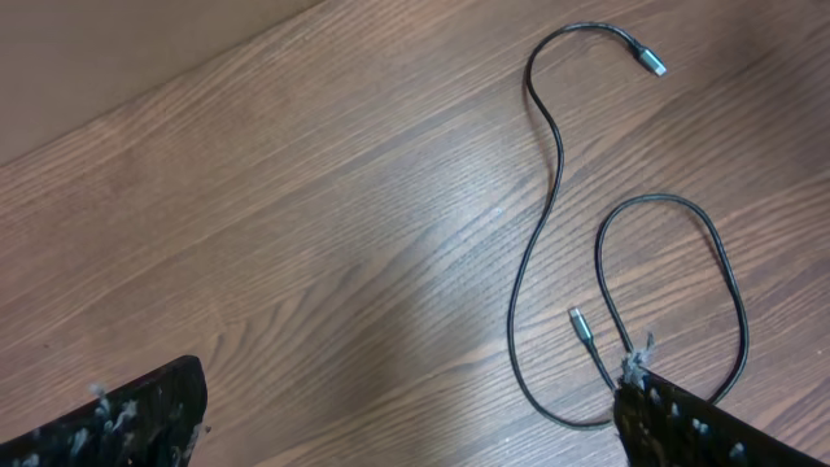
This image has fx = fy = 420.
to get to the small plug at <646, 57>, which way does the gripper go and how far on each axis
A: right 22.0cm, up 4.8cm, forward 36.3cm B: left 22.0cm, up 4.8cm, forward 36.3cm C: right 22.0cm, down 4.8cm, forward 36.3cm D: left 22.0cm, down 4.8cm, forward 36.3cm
A

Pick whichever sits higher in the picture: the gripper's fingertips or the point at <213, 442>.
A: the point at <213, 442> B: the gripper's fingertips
B

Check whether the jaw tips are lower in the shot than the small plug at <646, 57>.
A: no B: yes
B

